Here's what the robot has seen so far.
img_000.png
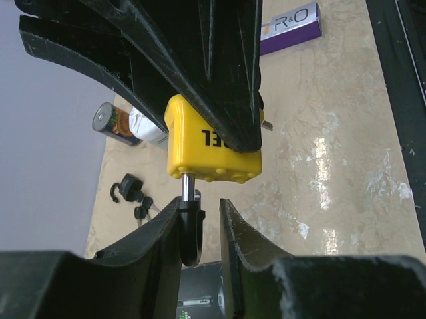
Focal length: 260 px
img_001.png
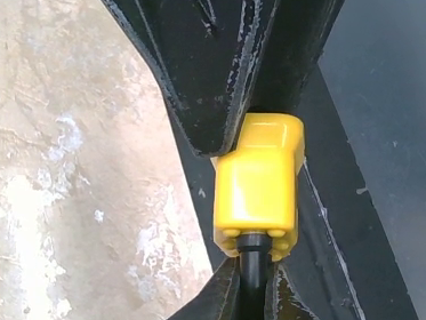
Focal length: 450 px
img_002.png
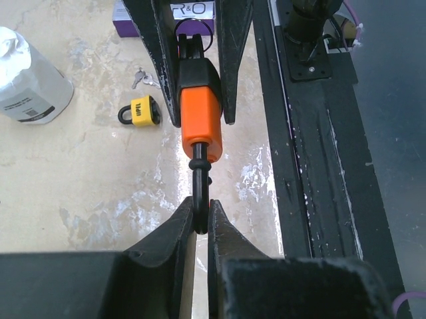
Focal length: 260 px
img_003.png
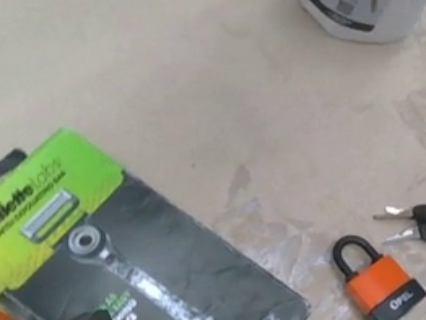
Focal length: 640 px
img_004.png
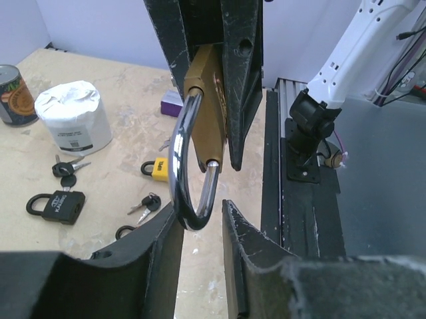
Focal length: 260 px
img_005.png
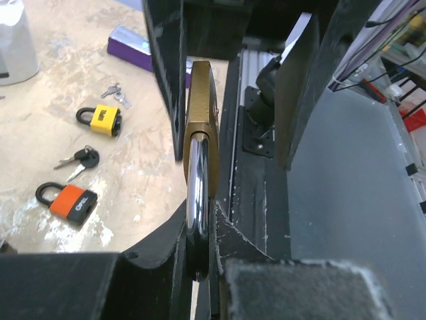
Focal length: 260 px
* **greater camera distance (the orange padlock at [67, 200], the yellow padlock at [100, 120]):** yellow padlock
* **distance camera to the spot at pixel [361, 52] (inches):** 28
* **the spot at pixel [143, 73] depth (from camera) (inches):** 21
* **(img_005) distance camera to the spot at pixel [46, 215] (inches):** 13
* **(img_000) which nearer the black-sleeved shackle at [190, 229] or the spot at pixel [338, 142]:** black-sleeved shackle at [190, 229]
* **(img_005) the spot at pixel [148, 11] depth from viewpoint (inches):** 5
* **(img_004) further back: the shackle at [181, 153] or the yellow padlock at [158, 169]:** yellow padlock
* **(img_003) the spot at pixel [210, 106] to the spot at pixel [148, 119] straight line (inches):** 2
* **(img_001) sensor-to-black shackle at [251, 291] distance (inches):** 4
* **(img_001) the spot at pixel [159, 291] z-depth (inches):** 13
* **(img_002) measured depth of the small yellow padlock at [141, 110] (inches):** 16
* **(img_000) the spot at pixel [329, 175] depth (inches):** 15
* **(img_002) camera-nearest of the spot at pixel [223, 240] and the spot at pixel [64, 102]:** spot at pixel [223, 240]
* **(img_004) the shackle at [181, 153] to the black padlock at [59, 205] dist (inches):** 16
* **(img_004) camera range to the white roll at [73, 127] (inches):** 18
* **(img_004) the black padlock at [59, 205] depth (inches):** 17
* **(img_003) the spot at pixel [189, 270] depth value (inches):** 14
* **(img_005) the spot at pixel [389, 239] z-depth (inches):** 21
